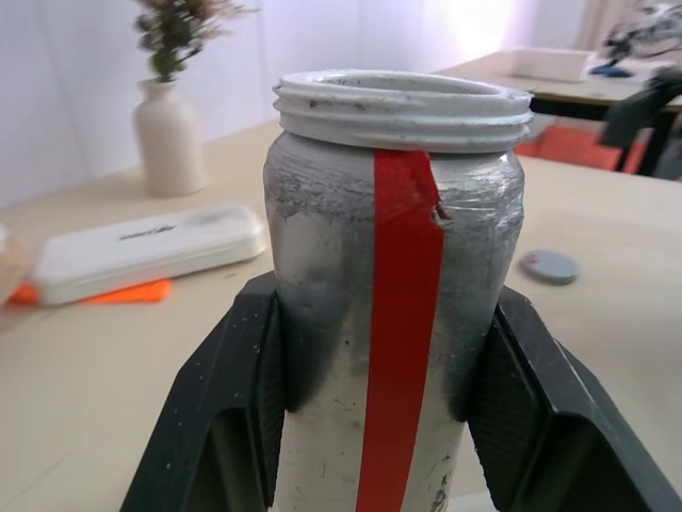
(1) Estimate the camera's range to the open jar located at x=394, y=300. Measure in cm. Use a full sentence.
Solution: In camera coordinates, the open jar located at x=394, y=300 has a depth of 6.3 centimeters.
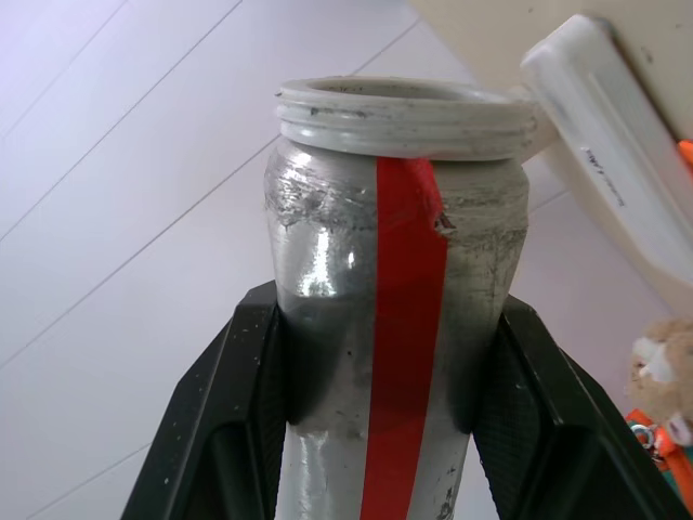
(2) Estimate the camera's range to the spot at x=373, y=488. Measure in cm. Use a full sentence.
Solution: In camera coordinates, the spot at x=373, y=488 has a depth of 8.3 centimeters.
